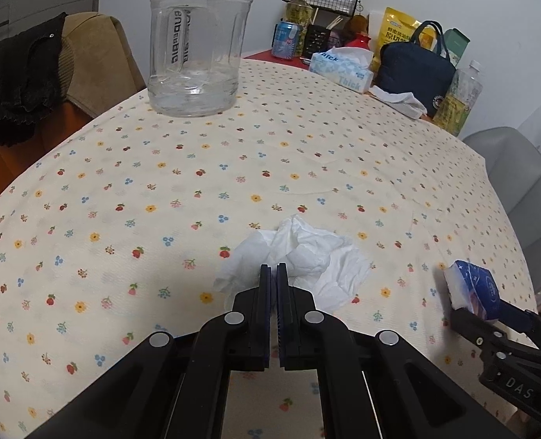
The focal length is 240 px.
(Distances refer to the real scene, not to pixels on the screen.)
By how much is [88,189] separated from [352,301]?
0.217 m

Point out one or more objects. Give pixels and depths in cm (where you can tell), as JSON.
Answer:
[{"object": "grey chair", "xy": [525, 195]}, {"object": "navy bag", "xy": [420, 66], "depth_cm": 45.1}, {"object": "tissue box", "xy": [343, 72], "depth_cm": 42.9}, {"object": "crumpled white tissue", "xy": [302, 261], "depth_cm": 13.0}, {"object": "floral tablecloth", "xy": [193, 179], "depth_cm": 18.6}, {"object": "clothes-draped chair", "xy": [36, 78]}]

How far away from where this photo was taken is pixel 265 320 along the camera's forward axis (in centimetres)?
8.0

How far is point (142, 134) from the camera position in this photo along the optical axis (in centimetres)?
21.6

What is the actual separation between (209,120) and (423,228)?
0.257 m

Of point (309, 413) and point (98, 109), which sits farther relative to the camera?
point (98, 109)

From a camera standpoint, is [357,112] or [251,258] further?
[357,112]

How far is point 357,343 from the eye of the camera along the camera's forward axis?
0.230ft

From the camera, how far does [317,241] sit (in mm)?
140

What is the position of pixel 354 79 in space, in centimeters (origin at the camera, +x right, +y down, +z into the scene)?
(18.0, -29.8, 42.7)

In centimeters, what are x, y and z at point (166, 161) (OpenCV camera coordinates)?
(-9.2, -5.1, 19.5)

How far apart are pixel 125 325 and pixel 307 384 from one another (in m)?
0.102

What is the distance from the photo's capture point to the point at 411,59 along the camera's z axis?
0.451m

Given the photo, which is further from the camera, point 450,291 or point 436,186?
point 436,186

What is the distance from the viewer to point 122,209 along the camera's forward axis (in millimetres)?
153

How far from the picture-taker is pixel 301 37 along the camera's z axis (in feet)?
1.915

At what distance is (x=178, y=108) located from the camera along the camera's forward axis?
0.794 feet

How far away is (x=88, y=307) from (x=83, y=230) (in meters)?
0.059
